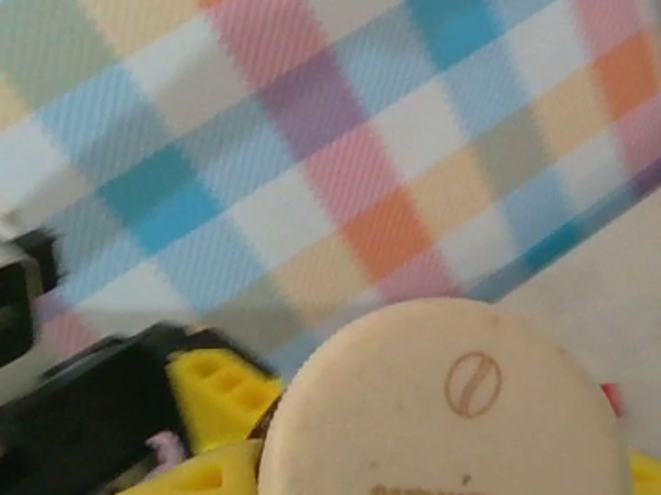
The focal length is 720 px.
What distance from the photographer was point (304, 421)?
0.208 ft

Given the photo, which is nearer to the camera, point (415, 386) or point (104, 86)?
point (415, 386)

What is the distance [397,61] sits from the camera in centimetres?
72.5

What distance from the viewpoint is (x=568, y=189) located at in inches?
33.86

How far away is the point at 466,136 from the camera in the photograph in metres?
0.786

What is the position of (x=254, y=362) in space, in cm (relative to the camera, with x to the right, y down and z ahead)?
(-2.8, 4.3, 27.7)

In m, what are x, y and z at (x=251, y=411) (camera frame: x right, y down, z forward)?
(-0.027, 0.057, 0.259)

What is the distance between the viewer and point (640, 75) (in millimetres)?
824

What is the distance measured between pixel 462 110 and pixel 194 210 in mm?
304

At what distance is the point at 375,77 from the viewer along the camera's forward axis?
72.5cm

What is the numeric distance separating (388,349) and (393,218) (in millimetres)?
739

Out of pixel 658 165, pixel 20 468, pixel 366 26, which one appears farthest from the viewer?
pixel 658 165

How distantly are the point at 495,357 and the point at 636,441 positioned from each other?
1.981 ft

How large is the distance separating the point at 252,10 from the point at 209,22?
42mm

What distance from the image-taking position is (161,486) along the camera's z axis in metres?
0.080

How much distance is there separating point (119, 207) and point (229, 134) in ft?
0.408

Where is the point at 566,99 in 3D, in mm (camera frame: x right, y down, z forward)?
(276, -172, 807)

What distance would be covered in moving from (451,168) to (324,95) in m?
0.175

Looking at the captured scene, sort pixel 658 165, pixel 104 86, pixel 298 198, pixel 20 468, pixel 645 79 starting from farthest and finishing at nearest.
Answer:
pixel 658 165, pixel 645 79, pixel 298 198, pixel 104 86, pixel 20 468

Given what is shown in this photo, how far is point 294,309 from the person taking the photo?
809 mm

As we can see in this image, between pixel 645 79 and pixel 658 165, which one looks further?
pixel 658 165

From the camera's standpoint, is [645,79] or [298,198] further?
[645,79]

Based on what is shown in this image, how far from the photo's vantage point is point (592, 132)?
2.746 feet
